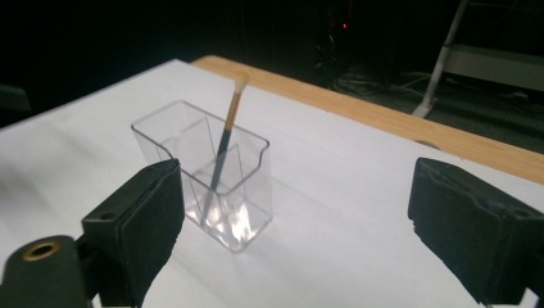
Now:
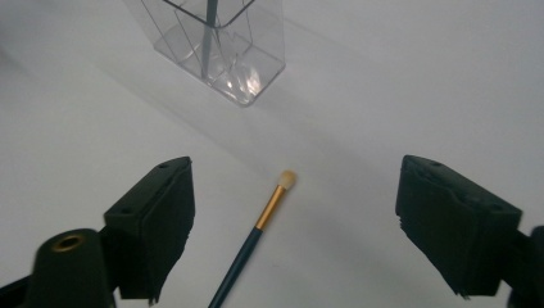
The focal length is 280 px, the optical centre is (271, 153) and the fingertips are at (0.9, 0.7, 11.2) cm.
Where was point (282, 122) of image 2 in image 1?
[269, 269]
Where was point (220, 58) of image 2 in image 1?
[219, 211]
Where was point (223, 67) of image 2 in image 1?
[220, 216]
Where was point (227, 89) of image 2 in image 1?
[222, 235]
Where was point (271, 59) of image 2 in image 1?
[260, 212]
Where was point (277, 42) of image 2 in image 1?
[266, 198]
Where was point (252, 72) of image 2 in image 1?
[244, 222]
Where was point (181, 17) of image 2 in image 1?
[193, 182]
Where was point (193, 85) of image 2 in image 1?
[192, 231]
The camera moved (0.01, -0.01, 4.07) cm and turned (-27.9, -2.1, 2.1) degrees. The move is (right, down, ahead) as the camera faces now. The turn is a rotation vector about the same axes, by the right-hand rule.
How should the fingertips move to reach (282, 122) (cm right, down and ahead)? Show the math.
Same point in image 1: (269, 269)
Lens distortion: small
Without the rotation = (269, 269) rotated by (27.9, 2.1, -2.1) degrees = (281, 126)
Parallax in y = 126 - 122 = 4 px, too small to triangulate
Depth ≈ 23.2 cm
Right of the camera = (x - centre x) * depth / focal length = (282 - 271) * 23.2 / 280 = 0.9 cm
Down from the camera = (y - centre y) * depth / focal length = (122 - 153) * 23.2 / 280 = -2.6 cm
From the fingertips = (right, down, depth) - fingertips = (0.9, -2.6, 23.2) - (0.9, 0.7, 11.2) = (0.0, -3.3, 12.0) cm
Between the fingers? no
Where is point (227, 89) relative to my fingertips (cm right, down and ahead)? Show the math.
Same point in image 1: (222, 235)
Lens distortion: small
Without the rotation = (222, 235) rotated by (27.9, 2.1, -2.1) degrees = (234, 97)
Parallax in y = 97 - 89 = 8 px, too small to triangulate
Depth ≈ 22.7 cm
Right of the camera = (x - centre x) * depth / focal length = (227 - 271) * 22.7 / 280 = -3.6 cm
Down from the camera = (y - centre y) * depth / focal length = (89 - 153) * 22.7 / 280 = -5.2 cm
From the fingertips = (right, down, depth) - fingertips = (-3.6, -5.2, 22.7) - (0.9, 0.7, 11.2) = (-4.5, -5.9, 11.5) cm
Between the fingers? no
